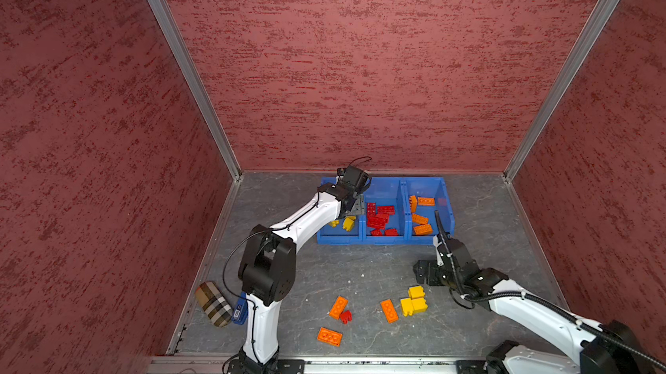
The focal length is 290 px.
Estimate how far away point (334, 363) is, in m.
0.79
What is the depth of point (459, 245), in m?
0.67
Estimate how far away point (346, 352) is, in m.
0.80
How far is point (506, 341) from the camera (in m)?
0.70
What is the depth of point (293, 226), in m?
0.57
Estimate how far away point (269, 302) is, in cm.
54.3
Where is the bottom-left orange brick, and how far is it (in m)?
(332, 337), 0.809 m
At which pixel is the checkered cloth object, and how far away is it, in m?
(221, 312), 0.836 m
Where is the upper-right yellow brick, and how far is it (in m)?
(415, 292), 0.883 m
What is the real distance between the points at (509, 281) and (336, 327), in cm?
50.0
